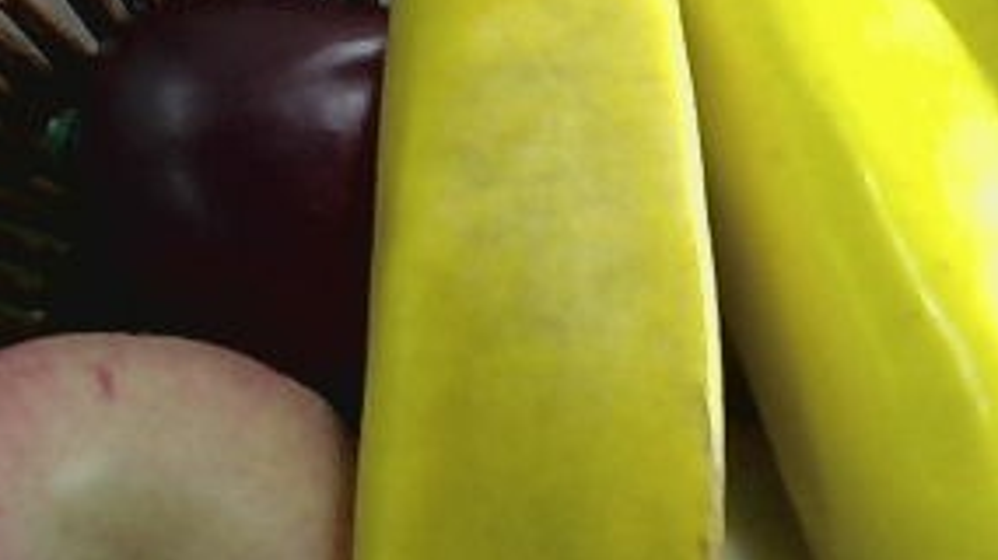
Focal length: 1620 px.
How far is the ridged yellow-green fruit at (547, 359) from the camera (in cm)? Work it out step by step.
Physical span ≈ 3.7 cm
Opposite edges: (371, 355), (714, 363)
Apparent span = √((714 - 371)² + (363 - 355)²) = 343 px
Depth = focal length × physical span / apparent span = 1620 × 3.7 / 343 = 17.5 cm
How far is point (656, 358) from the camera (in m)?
0.169
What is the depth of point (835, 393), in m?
0.180
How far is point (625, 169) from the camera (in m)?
0.176
